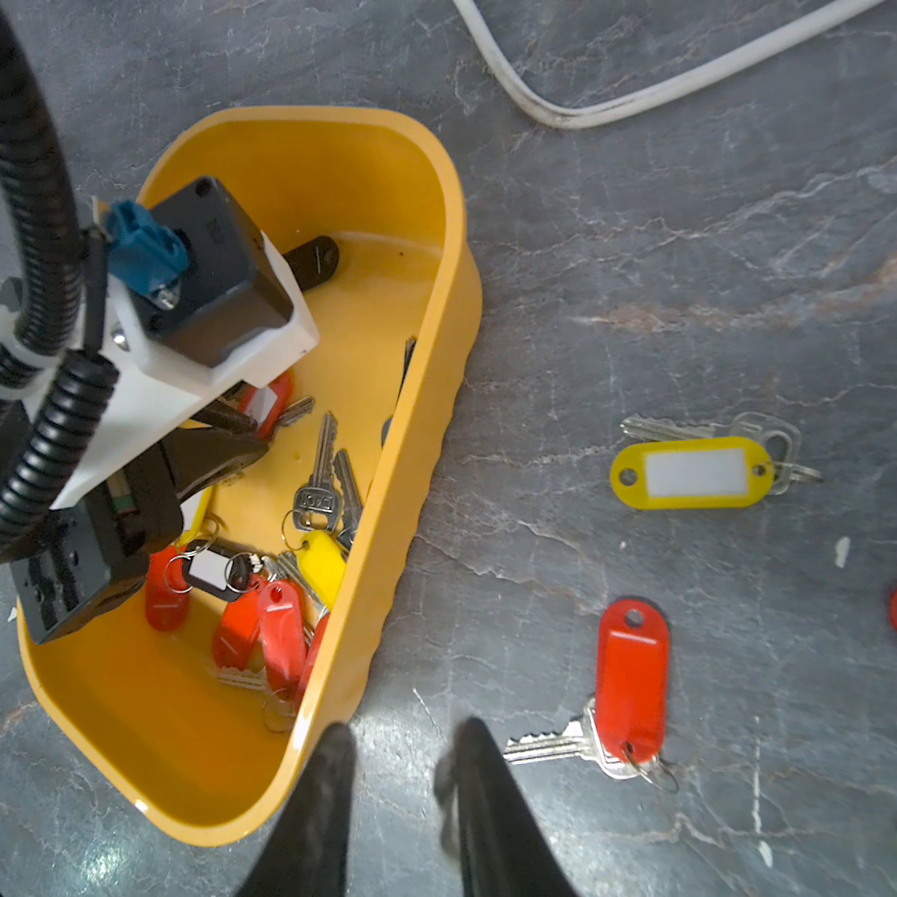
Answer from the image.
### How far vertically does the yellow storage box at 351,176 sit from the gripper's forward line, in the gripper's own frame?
up by 8.8 centimeters

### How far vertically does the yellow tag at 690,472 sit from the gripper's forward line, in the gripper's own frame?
up by 0.3 centimeters

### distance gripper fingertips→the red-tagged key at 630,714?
11.2 centimeters

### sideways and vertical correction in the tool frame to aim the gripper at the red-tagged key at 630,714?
right by 7.5 centimeters, down by 6.4 centimeters

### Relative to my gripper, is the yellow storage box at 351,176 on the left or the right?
left

